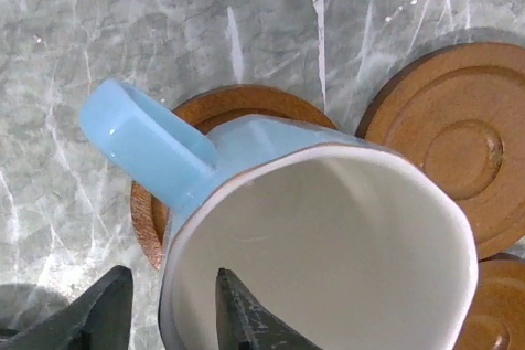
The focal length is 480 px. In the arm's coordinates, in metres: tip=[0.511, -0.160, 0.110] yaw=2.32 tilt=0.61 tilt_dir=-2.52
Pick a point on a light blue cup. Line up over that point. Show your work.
Light blue cup: pixel (306, 210)
Going straight down, the gripper lands at: (173, 275)
Gap right in the image: about 0.057 m
Gap up in the image: about 0.007 m
Image right, in the arm's axes = (cos(yaw), sin(yaw)) = (cos(2.32), sin(2.32)) = (-0.681, 0.732)
Image up, in the arm's axes = (-sin(yaw), cos(yaw)) = (-0.732, -0.681)
Move = gap right * image right + gap up * image up = 0.057 * (-0.681, 0.732) + 0.007 * (-0.732, -0.681) = (-0.044, 0.037) m
Goal = tip + move = (0.511, -0.160) + (-0.044, 0.037) = (0.467, -0.123) m
Distance to move = sqrt((-0.044)^2 + 0.037^2) = 0.057 m
Lined up already (within 0.02 m)? 0.057 >= 0.02, so no
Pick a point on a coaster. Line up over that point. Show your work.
Coaster: pixel (471, 112)
Going straight down, the gripper lands at: (173, 275)
Gap right in the image: about 0.143 m
Gap up in the image: about 0.046 m
Image right, in the arm's axes = (cos(yaw), sin(yaw)) = (cos(2.32), sin(2.32)) = (-0.681, 0.732)
Image up, in the arm's axes = (-sin(yaw), cos(yaw)) = (-0.732, -0.681)
Move = gap right * image right + gap up * image up = 0.143 * (-0.681, 0.732) + 0.046 * (-0.732, -0.681) = (-0.131, 0.073) m
Goal = tip + move = (0.511, -0.160) + (-0.131, 0.073) = (0.380, -0.087) m
Distance to move = sqrt((-0.131)^2 + 0.073^2) = 0.150 m
Lined up already (within 0.02 m)? 0.150 >= 0.02, so no
